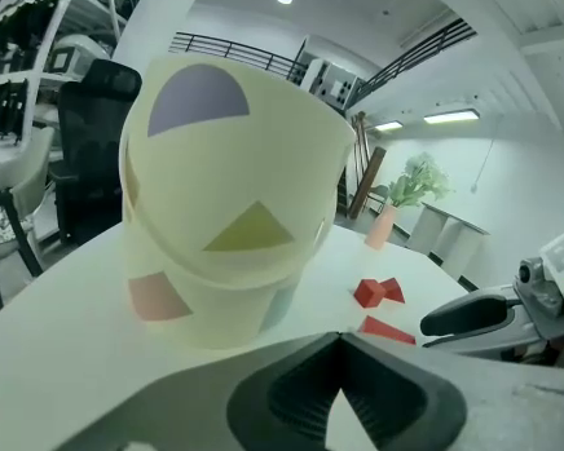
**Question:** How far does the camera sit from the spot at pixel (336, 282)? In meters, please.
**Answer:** That's 0.282 m.

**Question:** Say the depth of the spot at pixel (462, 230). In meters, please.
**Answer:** It's roughly 1.670 m from the lens.

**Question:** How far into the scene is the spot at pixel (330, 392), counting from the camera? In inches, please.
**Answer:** It's roughly 3.2 in from the lens.

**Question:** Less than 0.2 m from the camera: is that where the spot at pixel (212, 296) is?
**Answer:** yes

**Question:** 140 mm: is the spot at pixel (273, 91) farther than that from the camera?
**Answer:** no

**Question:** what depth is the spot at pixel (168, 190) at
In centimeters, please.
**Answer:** It's 9.5 cm away.

